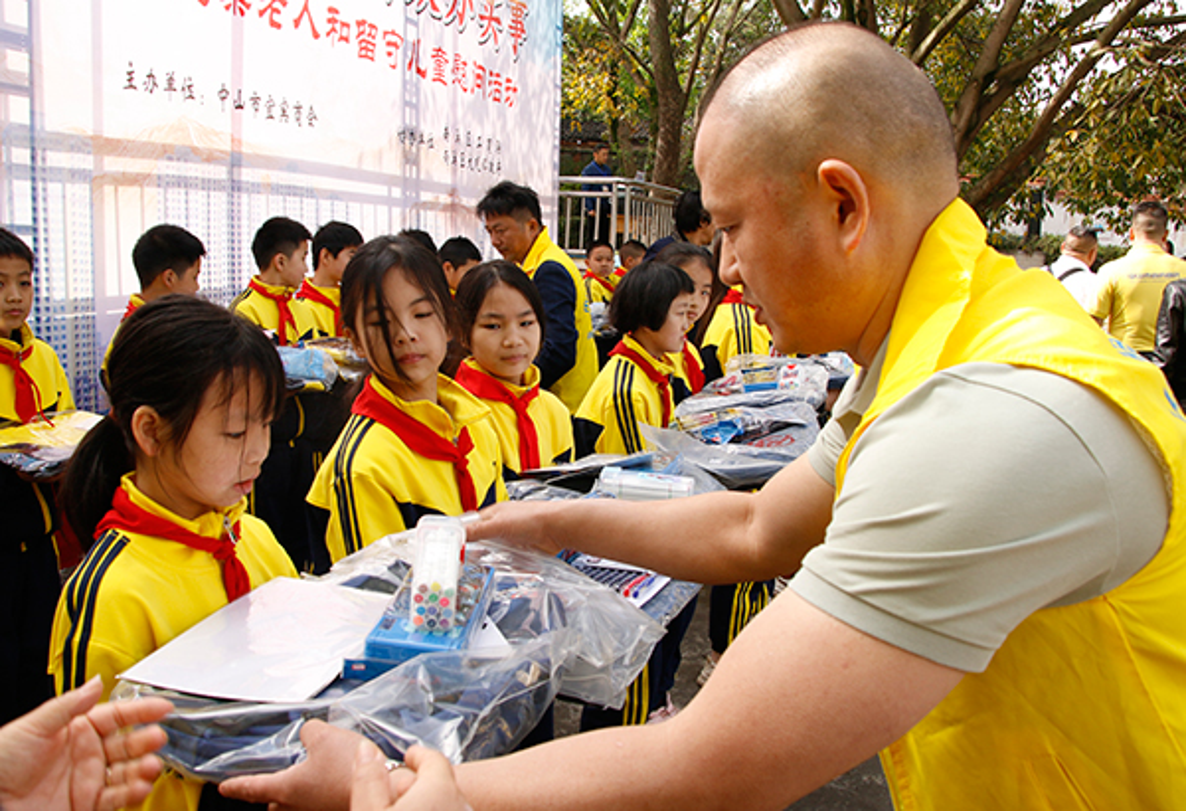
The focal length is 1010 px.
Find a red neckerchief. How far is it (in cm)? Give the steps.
Position in the image: (180, 535)
Edges: (111, 505), (250, 578)
Apparent span = √((250 - 111)² + (578 - 505)²) = 157 px
Real span ≈ 15.6 cm
Depth = focal length · real span / apparent span = 1010 · 15.6 / 157 = 100.4 cm
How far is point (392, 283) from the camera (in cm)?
142.3
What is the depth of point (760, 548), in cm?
100.2
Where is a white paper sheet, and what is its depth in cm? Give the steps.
Position in the image: (267, 643)
Edges: (119, 677), (390, 598)
Apparent span = √((390 - 119)² + (677 - 598)²) = 282 px
Real span ≈ 23.4 cm
Depth = focal length · real span / apparent span = 1010 · 23.4 / 282 = 83.8 cm
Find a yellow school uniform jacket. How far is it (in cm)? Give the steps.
Position in the image: (400, 473)
Edges: (329, 511), (491, 420)
Apparent span = √((491 - 329)² + (511 - 420)²) = 186 px
Real span ≈ 24.6 cm
Depth = focal length · real span / apparent span = 1010 · 24.6 / 186 = 133.6 cm
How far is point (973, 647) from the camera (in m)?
0.637
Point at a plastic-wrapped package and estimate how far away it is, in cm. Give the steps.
Position in the image: (437, 683)
Edges: (165, 750), (694, 588)
Apparent span = √((694 - 165)² + (750 - 588)²) = 553 px
Real span ≈ 43.8 cm
Depth = focal length · real span / apparent span = 1010 · 43.8 / 553 = 80.0 cm
